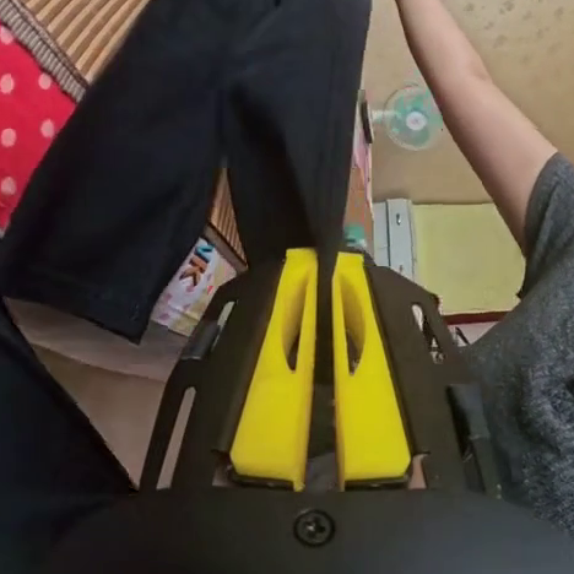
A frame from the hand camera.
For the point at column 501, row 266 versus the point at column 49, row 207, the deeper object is the point at column 501, row 266.
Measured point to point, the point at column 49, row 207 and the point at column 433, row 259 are 2.6 m apart.
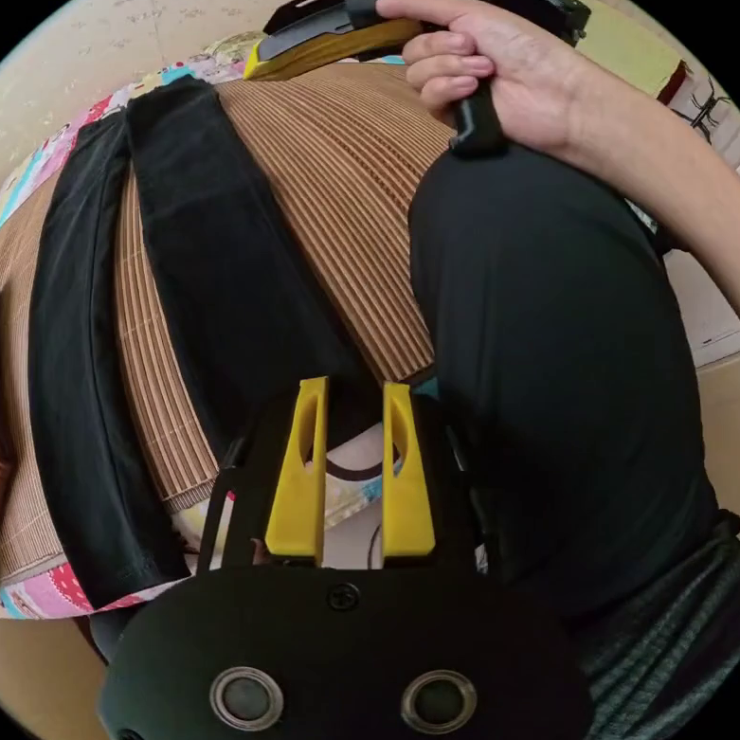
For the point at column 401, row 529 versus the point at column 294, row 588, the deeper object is the point at column 401, row 529.
